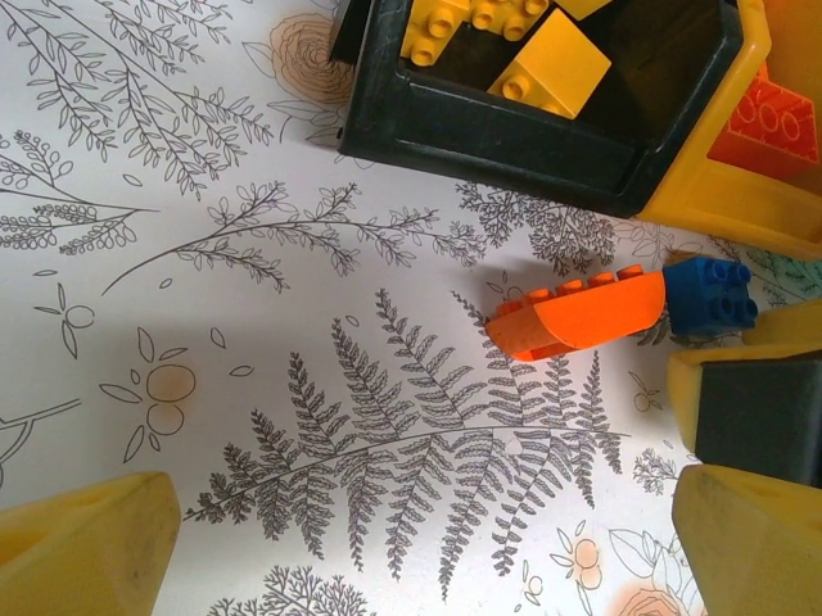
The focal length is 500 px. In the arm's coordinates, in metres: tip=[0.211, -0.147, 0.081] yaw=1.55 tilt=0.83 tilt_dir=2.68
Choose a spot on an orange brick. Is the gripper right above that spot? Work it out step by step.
Orange brick: pixel (578, 315)
Spot straight below the gripper: (329, 477)
Offset right in the image: about 0.075 m
Offset up in the image: about 0.052 m
Image right, in the arm's axes = (cos(yaw), sin(yaw)) = (cos(1.55), sin(1.55)) = (0.021, 1.000)
Image up, in the arm's axes = (-sin(yaw), cos(yaw)) = (-1.000, 0.021)
Move = offset right * image right + offset up * image up = 0.075 * (0.021, 1.000) + 0.052 * (-1.000, 0.021) = (-0.050, 0.076) m
New position = tip + move = (0.211, -0.147) + (-0.050, 0.076) = (0.161, -0.071) m
Distance to move = sqrt((-0.050)^2 + 0.076^2) = 0.091 m
Lined up (within 0.02 m)? 0.091 >= 0.02, so no
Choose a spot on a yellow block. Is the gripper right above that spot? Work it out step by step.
Yellow block: pixel (568, 67)
Spot straight below the gripper: (329, 477)
Offset right in the image: about 0.077 m
Offset up in the image: about 0.149 m
Image right, in the arm's axes = (cos(yaw), sin(yaw)) = (cos(1.55), sin(1.55)) = (0.021, 1.000)
Image up, in the arm's axes = (-sin(yaw), cos(yaw)) = (-1.000, 0.021)
Move = offset right * image right + offset up * image up = 0.077 * (0.021, 1.000) + 0.149 * (-1.000, 0.021) = (-0.147, 0.080) m
New position = tip + move = (0.211, -0.147) + (-0.147, 0.080) = (0.064, -0.067) m
Distance to move = sqrt((-0.147)^2 + 0.080^2) = 0.167 m
Lined up (within 0.02 m)? 0.167 >= 0.02, so no
